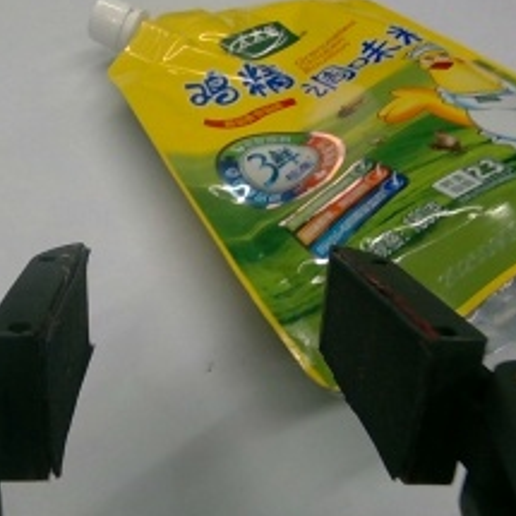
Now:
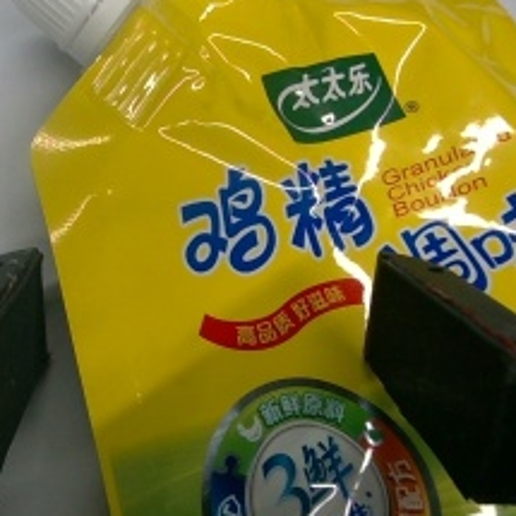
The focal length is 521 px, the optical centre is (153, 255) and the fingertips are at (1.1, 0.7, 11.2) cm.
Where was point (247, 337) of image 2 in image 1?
[230, 124]
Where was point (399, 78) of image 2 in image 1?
[293, 25]
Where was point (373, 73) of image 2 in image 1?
[278, 27]
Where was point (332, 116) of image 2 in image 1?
[260, 49]
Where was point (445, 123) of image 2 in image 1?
[323, 33]
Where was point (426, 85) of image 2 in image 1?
[308, 23]
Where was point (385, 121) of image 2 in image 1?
[290, 43]
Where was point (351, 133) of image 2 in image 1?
[273, 53]
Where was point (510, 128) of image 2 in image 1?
[355, 22]
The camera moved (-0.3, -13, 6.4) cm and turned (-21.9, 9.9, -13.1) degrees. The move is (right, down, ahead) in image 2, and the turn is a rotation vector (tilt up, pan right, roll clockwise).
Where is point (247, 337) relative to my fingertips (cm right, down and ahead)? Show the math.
Same point in image 1: (230, 124)
Lens distortion: small
With the camera's turn undone = (230, 124) rotated by (21.9, -9.9, 13.1) degrees = (203, -102)
Parallax in y = -102 - 337 = -439 px
Pixels from centre = -102 - 255 = -357 px
Depth = (focal length * move down - pixels from centre * move ahead) / parallax = (521 * (-13) - (-357) * 6.4) / (-439) = (-6773 - (-2284.8)) / (-439) = -4488.2 / (-439) = 10.2 cm
Right of the camera = (x - centre x) * depth / focal length = (247 - 153) * 10.2 / 521 = 1.8 cm
Down from the camera = (y - centre y) * depth / focal length = (337 - 255) * 10.2 / 521 = 1.6 cm
From the fingertips = (right, down, depth) - fingertips = (1.8, 1.6, 10.2) - (1.1, 0.7, 11.2) = (0.7, 0.9, -1.0) cm
Between the fingers? yes
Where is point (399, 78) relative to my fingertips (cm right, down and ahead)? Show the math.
Same point in image 1: (293, 25)
Lens distortion: small
With the camera's turn undone = (293, 25) rotated by (21.9, -9.9, 13.1) degrees = (310, -214)
Parallax in y = -214 - 78 = -292 px
Pixels from centre = -214 - 255 = -469 px
Depth = (focal length * move down - pixels from centre * move ahead) / parallax = (521 * (-13) - (-469) * 6.4) / (-292) = (-6773 - (-3001.6)) / (-292) = -3771.4 / (-292) = 12.9 cm
Right of the camera = (x - centre x) * depth / focal length = (399 - 153) * 12.9 / 521 = 6.1 cm
Down from the camera = (y - centre y) * depth / focal length = (78 - 255) * 12.9 / 521 = -4.4 cm
From the fingertips = (right, down, depth) - fingertips = (6.1, -4.4, 12.9) - (1.1, 0.7, 11.2) = (5.0, -5.1, 1.7) cm
Between the fingers? no
